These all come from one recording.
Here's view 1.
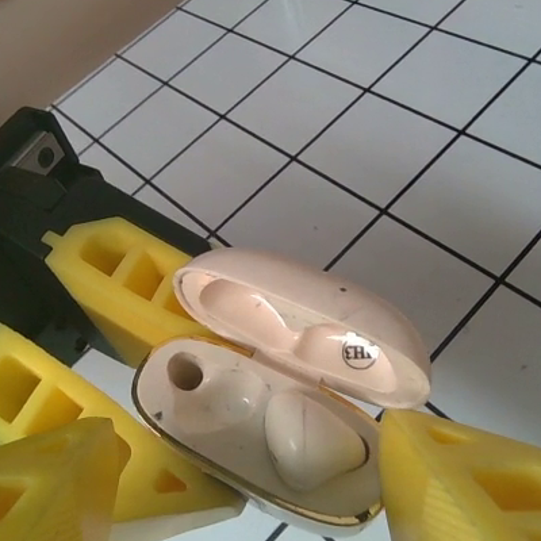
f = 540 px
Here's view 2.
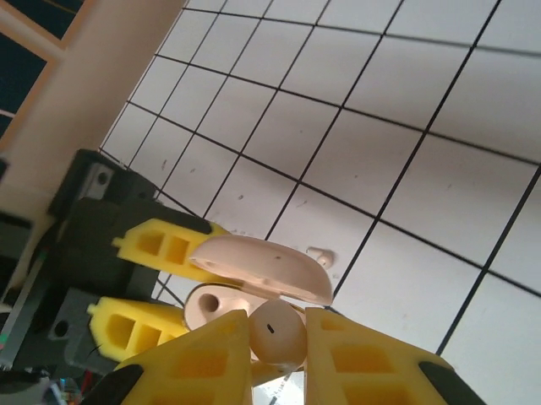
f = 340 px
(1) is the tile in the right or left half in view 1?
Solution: right
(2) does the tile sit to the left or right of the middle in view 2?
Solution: right
